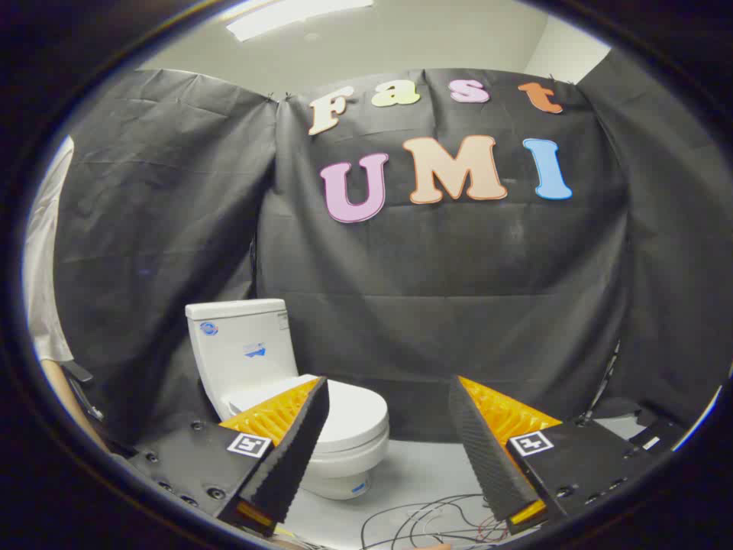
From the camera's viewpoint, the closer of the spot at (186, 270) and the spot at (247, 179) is the spot at (186, 270).
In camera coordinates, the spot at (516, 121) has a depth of 0.670 meters.
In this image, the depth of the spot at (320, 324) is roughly 0.971 meters.
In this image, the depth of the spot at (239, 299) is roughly 0.966 meters.
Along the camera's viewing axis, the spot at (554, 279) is 0.672 meters out.
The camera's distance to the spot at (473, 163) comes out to 0.732 meters.
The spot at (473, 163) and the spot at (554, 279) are 0.544 meters apart.
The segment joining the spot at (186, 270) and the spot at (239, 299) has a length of 0.284 meters.
